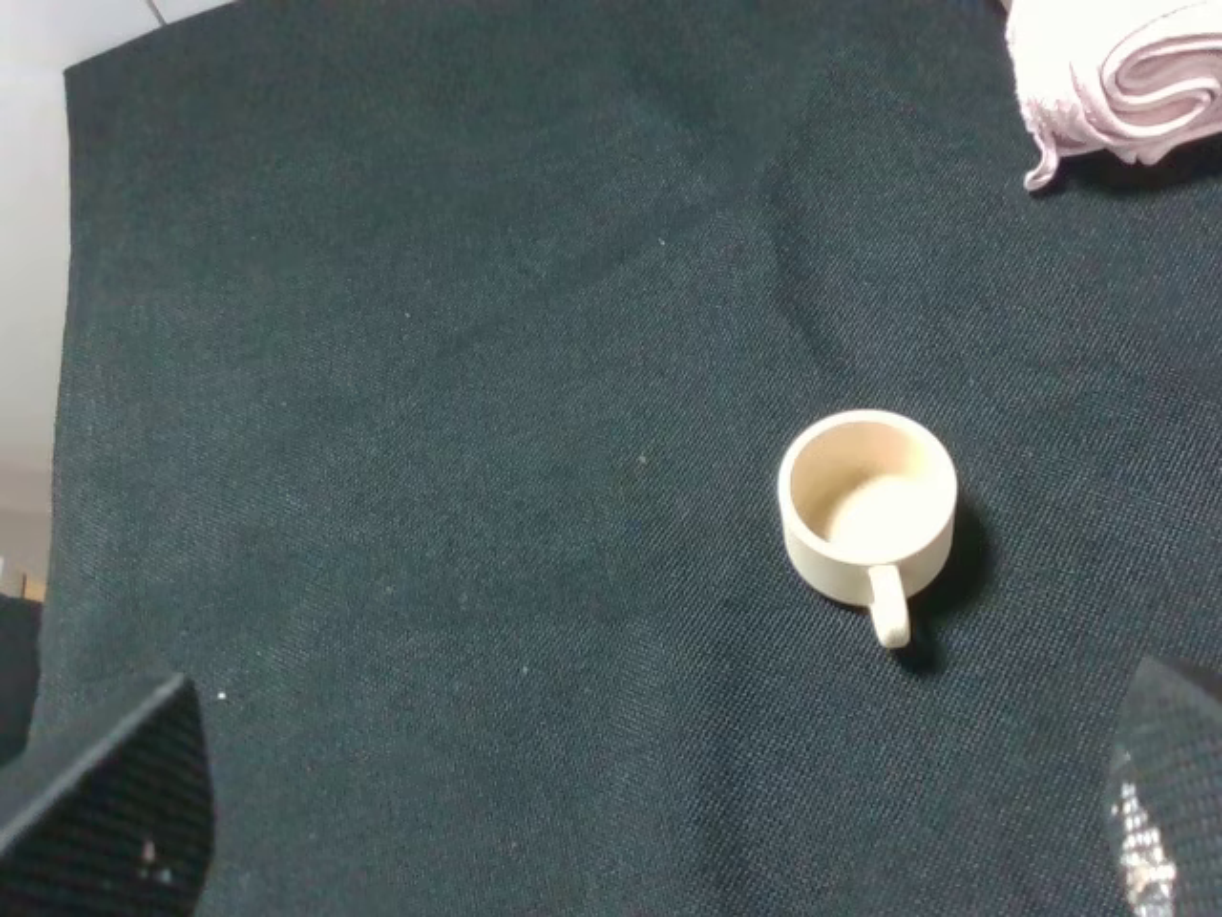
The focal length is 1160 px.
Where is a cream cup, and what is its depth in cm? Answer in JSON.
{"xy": [867, 486], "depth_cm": 39.9}
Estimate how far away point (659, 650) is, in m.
0.386
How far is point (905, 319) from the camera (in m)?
0.440
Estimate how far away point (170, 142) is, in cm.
57.1
